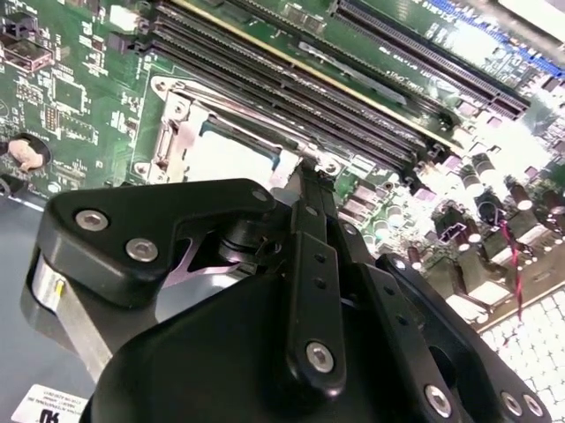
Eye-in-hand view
- Which is further into the scene, the spot at pixel 199,318 or the spot at pixel 416,300?
A. the spot at pixel 416,300 B. the spot at pixel 199,318
- A
- The cpu at 234,159 and the spot at pixel 282,195: distance?
A. 40mm B. 57mm
- B
- What's the distance from my viewpoint to the cpu at 234,159?
A. 482mm B. 111mm C. 295mm D. 181mm
- D
- I'm wondering how far the spot at pixel 199,318 is from the spot at pixel 430,332.
A. 96mm B. 68mm
- B
- What is the distance between the camera and the spot at pixel 464,105?
A. 152mm B. 73mm
- A
- How far away does the spot at pixel 298,93 sit from the point where this was shot?
A. 79mm B. 318mm C. 159mm D. 39mm
- C
- Estimate the distance between the camera and the spot at pixel 430,332.
A. 57mm B. 33mm C. 99mm
- C
